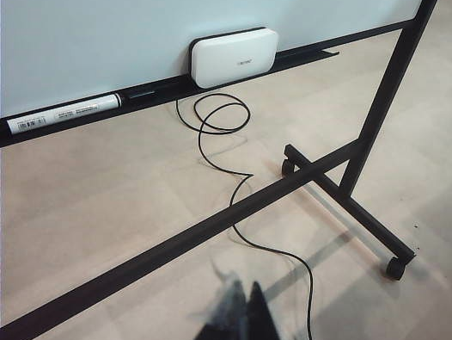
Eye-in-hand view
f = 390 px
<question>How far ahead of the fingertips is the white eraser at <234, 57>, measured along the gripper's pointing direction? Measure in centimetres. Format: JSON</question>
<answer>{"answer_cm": 42.0}</answer>
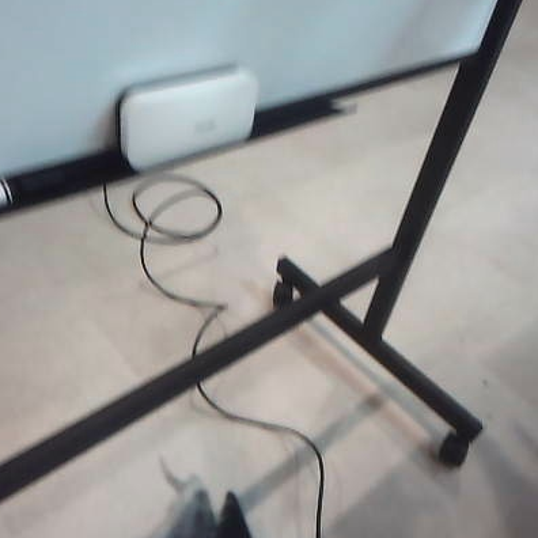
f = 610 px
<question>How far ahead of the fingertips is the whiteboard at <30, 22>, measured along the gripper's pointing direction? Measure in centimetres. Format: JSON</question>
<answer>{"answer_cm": 35.7}</answer>
